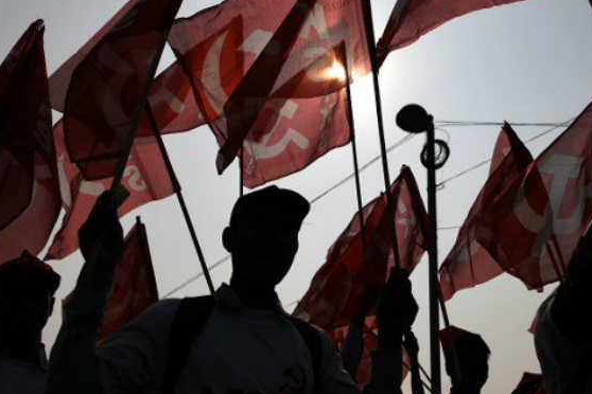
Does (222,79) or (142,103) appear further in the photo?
(222,79)

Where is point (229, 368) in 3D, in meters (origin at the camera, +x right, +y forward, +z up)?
(-0.21, 2.30, -0.54)

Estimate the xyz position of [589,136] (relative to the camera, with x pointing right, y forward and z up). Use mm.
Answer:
(2417, 5719, 500)

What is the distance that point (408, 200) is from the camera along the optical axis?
7.87m

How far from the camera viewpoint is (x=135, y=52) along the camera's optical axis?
12.0 feet

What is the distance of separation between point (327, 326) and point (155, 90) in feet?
9.90

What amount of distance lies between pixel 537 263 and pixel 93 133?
11.8 feet

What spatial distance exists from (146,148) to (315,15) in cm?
195

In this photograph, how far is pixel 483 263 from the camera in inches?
306

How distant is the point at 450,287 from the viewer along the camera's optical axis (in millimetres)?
7858

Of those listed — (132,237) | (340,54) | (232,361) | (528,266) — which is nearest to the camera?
(232,361)

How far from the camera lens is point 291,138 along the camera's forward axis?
4784mm

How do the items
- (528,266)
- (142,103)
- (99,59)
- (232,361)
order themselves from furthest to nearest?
(528,266) → (99,59) → (142,103) → (232,361)

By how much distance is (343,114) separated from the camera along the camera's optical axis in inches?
190

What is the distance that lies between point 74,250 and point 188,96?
1.90 m

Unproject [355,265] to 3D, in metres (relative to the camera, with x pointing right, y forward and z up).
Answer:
(0.61, 7.21, -0.69)

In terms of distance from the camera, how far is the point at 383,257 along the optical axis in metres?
6.35

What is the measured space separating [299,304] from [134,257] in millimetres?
1791

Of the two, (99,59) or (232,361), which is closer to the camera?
(232,361)

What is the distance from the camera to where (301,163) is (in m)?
4.81

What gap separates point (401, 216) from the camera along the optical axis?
26.3 ft

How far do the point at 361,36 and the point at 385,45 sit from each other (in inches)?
7.2

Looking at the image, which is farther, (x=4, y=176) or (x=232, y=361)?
(x=4, y=176)
